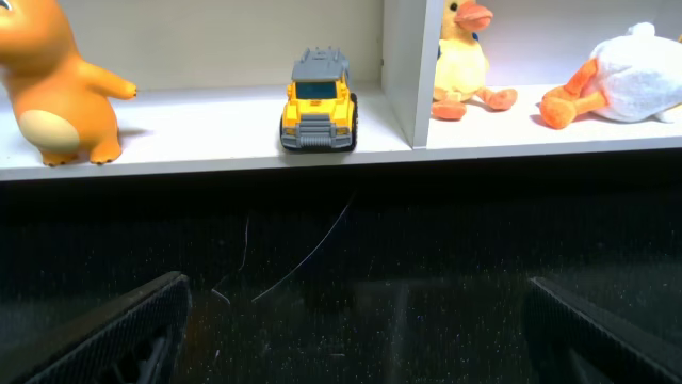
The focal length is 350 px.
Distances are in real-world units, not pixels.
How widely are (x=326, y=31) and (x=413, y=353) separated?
0.369 metres

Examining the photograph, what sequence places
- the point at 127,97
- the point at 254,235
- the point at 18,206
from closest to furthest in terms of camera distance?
the point at 127,97
the point at 254,235
the point at 18,206

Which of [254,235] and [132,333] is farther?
[254,235]

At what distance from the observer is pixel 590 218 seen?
0.374 meters

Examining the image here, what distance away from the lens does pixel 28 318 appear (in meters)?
0.278

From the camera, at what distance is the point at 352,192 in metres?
0.430

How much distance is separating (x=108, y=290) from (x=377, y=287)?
9.32 inches

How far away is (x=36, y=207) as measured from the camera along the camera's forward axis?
0.412 metres

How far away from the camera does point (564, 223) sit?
1.206 ft

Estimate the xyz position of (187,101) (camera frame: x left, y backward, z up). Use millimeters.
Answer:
(176, -413, 109)

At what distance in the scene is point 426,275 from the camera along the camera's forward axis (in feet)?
1.016

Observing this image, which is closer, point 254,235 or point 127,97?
point 127,97

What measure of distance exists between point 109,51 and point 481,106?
447mm

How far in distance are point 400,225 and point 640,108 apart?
0.781 feet

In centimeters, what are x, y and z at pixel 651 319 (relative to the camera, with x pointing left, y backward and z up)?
(-24.9, -26.8, -9.9)

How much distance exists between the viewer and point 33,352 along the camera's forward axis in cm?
6.2

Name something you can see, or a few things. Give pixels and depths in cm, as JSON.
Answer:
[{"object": "yellow toy truck", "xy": [318, 101], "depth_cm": 28.3}, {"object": "white shelf", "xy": [214, 144], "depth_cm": 31.4}]

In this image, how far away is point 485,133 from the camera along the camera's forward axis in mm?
316
